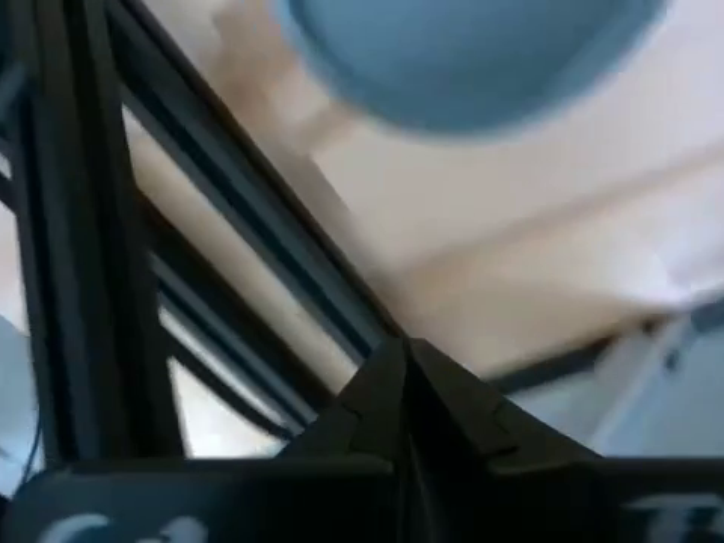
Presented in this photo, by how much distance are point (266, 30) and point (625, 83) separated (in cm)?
11.7

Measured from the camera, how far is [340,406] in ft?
0.235

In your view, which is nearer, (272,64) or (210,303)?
(272,64)

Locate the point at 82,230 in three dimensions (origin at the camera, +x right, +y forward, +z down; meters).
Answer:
(-0.057, 0.098, -0.008)

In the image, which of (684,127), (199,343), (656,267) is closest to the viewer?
(684,127)

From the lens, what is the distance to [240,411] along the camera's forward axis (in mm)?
247

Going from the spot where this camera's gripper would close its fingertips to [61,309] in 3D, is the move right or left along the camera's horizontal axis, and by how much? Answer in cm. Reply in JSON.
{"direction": "left", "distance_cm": 6.6}

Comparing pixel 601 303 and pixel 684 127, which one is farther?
pixel 601 303

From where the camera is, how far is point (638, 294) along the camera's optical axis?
20.0 centimetres

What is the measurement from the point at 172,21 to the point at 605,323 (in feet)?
0.670

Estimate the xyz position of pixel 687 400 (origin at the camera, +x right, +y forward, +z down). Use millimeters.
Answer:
(150, 224, 59)

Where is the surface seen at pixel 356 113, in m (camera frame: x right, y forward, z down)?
(-0.002, 0.173, -0.056)

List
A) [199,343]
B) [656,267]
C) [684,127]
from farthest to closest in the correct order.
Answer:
[199,343]
[656,267]
[684,127]

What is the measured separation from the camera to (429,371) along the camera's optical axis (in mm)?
86

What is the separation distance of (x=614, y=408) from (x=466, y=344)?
0.226 ft

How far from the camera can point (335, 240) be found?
20.5cm

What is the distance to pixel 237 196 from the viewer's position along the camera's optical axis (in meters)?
0.183

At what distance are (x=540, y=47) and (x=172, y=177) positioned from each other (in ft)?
0.448

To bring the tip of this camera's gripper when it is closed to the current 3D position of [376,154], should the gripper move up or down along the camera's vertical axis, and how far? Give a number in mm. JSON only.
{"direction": "up", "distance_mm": 63}

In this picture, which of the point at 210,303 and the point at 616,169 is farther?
the point at 210,303

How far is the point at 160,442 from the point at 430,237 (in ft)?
0.438

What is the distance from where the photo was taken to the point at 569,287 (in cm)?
20.3

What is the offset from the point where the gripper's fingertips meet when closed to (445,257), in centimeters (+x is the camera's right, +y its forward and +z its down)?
(2.5, 9.3, -2.6)

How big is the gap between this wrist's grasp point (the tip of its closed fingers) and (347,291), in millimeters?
97

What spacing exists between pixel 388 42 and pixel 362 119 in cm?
2.7

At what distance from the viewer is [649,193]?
0.575 feet

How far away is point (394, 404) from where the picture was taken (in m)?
0.073
